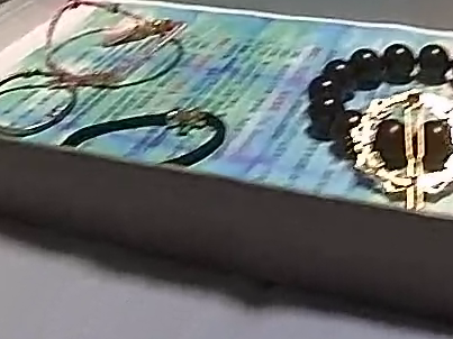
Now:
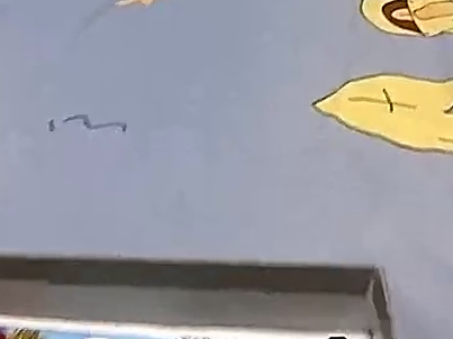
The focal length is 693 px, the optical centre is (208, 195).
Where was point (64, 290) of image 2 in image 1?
out of view
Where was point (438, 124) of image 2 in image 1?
out of view
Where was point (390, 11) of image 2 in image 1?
out of view
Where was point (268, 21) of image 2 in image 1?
out of view
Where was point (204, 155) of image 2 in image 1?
out of view
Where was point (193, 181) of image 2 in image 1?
out of view
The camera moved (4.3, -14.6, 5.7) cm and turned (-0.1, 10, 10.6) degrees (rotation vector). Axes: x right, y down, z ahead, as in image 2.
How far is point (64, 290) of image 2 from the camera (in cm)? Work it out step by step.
In image 1: out of view, so can't triangulate
Depth by eye ≈ 27.2 cm
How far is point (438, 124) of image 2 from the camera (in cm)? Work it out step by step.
In image 1: out of view, so can't triangulate
Depth by eye ≈ 35.5 cm
